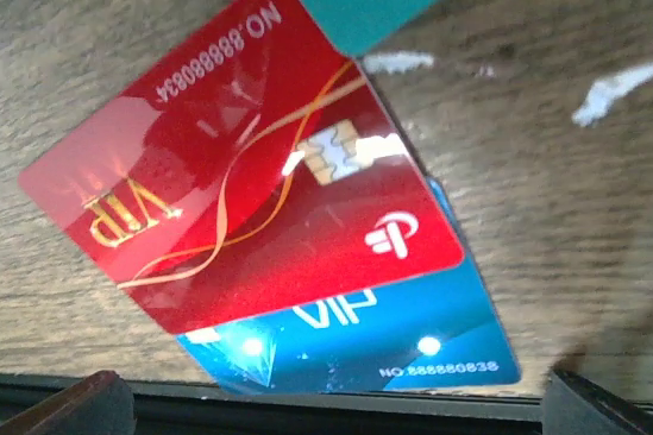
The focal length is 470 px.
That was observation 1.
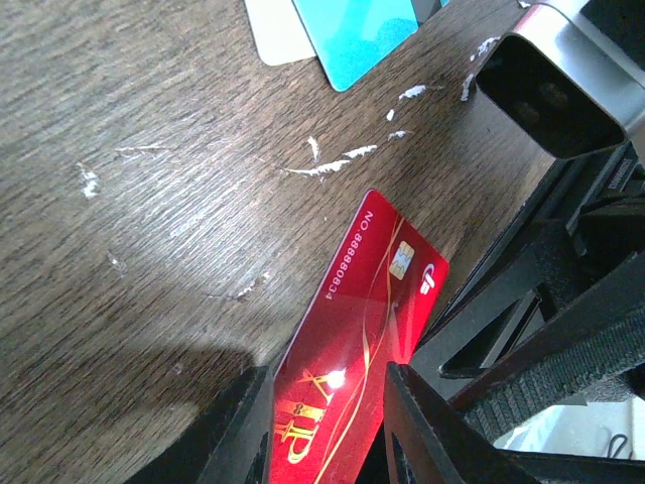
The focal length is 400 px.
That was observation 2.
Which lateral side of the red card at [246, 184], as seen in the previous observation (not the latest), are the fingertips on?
Right

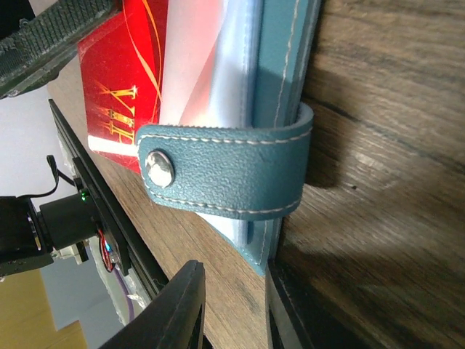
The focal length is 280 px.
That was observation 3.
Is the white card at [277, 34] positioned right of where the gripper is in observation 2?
No

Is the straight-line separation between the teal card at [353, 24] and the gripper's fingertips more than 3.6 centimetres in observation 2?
Yes

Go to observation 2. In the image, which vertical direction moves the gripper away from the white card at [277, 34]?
Down

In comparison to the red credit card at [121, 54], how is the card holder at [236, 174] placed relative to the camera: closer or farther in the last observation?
Closer

